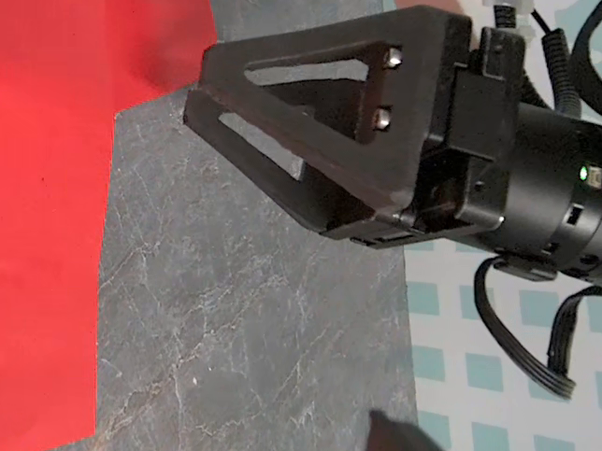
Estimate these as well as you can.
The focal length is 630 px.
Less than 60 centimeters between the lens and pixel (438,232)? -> yes
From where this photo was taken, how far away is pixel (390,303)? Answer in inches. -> roughly 24.5 inches
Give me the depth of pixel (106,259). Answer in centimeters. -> roughly 29.0 centimeters
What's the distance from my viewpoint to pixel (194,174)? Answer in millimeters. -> roughly 358 millimeters
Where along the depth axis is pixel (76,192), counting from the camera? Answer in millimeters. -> roughly 268 millimeters
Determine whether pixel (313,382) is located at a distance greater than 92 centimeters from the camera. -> no
